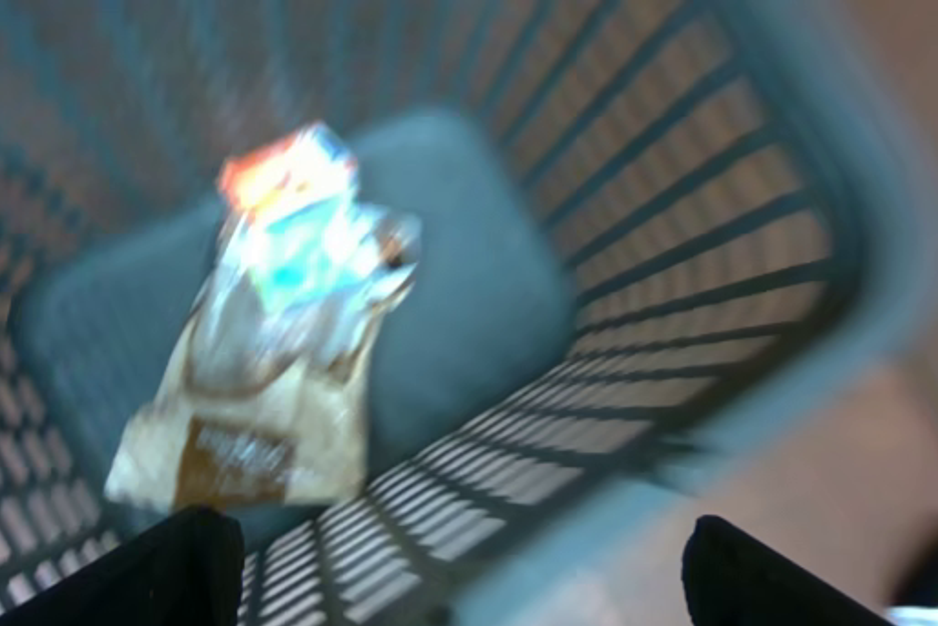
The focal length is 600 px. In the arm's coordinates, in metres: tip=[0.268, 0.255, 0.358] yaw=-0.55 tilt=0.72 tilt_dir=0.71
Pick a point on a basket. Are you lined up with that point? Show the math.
Basket: at (648, 156)
Spot straight below the gripper: (336, 481)
Gap right in the image ≈ 0.157 m
Gap up in the image ≈ 0.184 m
Image right, in the arm's axes = (cos(yaw), sin(yaw)) = (cos(-0.55), sin(-0.55)) = (0.853, -0.523)
Image up, in the arm's axes = (-sin(yaw), cos(yaw)) = (0.523, 0.853)
Move = gap right · image right + gap up · image up = 0.157 · (0.853, -0.523) + 0.184 · (0.523, 0.853) = (0.230, 0.075) m
Goal = tip + move = (0.268, 0.255) + (0.230, 0.075) = (0.498, 0.330) m
Distance to move = √(0.230² + 0.075²) = 0.242 m
Lined up (within 0.02 m)? 0.242 ≥ 0.02, so no
